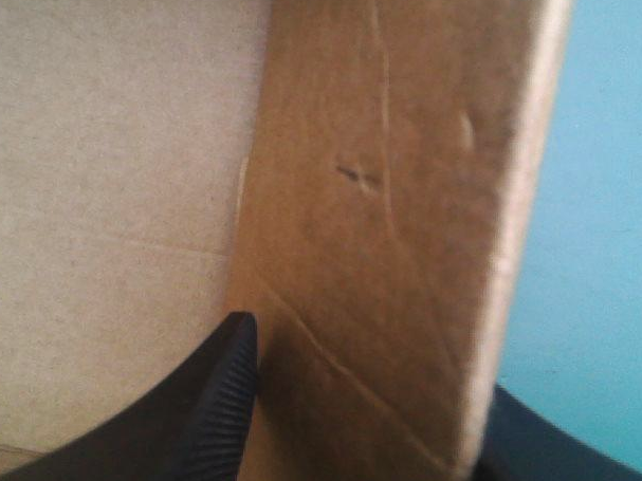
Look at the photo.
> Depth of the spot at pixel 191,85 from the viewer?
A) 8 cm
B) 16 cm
B
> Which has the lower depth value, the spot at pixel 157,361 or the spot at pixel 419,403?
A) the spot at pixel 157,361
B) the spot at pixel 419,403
B
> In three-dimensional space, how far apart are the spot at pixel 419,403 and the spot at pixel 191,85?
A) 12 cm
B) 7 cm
A
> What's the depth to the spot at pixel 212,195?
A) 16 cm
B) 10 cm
A
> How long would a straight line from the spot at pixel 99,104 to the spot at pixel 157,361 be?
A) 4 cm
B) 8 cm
B
